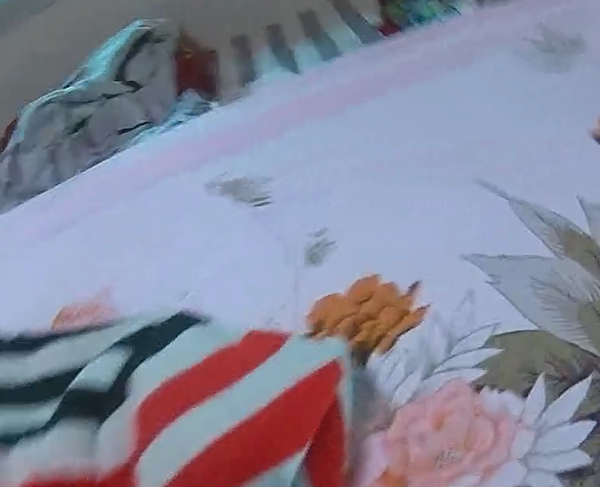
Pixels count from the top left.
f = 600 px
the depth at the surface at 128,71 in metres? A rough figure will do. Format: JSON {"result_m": 1.4}
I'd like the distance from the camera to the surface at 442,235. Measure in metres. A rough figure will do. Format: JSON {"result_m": 0.3}
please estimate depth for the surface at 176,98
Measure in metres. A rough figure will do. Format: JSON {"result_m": 1.3}
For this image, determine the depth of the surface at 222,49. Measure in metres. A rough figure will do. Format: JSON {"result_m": 1.7}
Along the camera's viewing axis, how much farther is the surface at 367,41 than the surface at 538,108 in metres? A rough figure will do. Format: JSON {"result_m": 1.0}
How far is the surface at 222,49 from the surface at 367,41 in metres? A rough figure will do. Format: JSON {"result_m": 0.5}
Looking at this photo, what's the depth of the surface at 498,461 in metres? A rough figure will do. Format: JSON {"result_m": 0.2}
